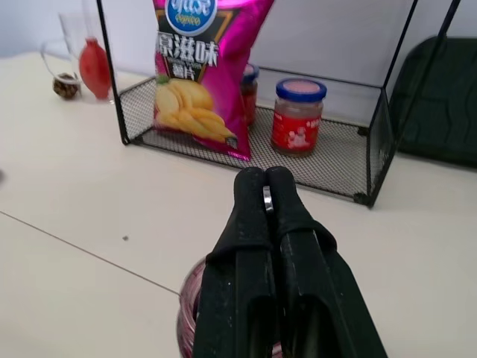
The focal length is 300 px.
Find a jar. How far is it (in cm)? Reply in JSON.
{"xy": [299, 104], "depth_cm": 33.7}
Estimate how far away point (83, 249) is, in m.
0.240
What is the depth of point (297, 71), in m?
0.482
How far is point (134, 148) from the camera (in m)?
0.377
